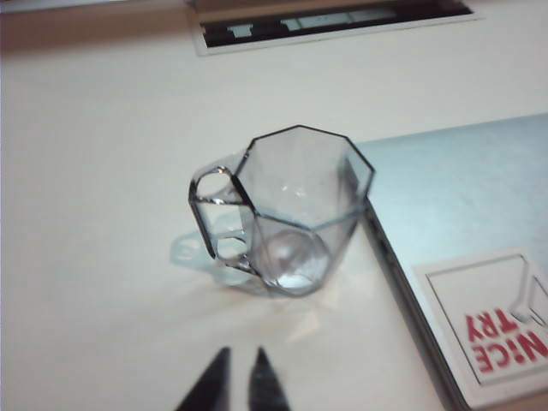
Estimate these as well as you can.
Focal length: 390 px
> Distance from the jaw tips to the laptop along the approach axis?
20.7 centimetres
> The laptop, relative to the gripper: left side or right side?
right
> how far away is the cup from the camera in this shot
34.3 centimetres
